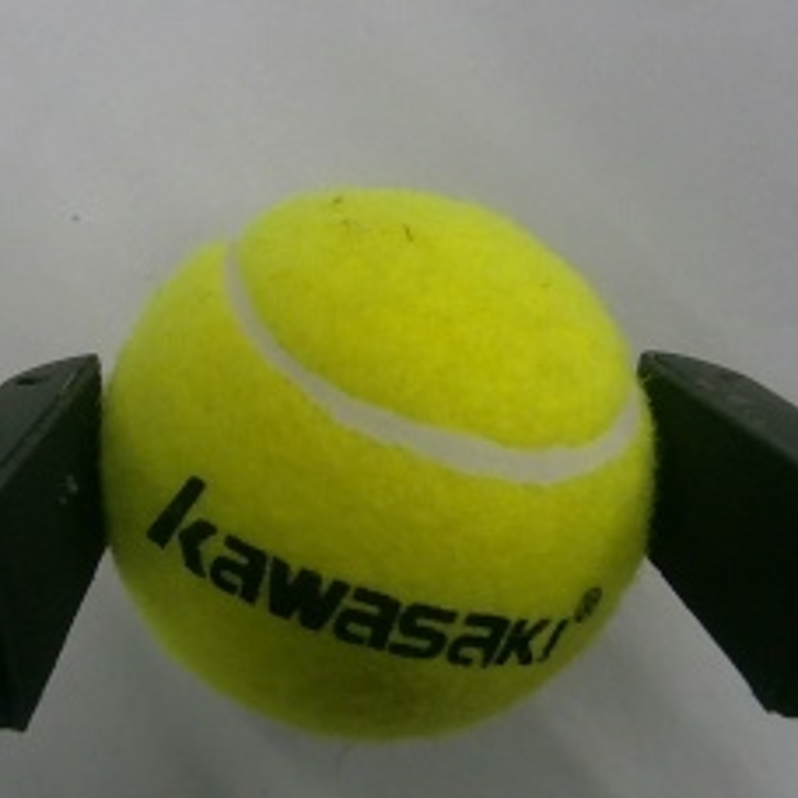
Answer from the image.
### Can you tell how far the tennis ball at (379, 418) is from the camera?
about 6.8 centimetres

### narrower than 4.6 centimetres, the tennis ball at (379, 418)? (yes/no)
no

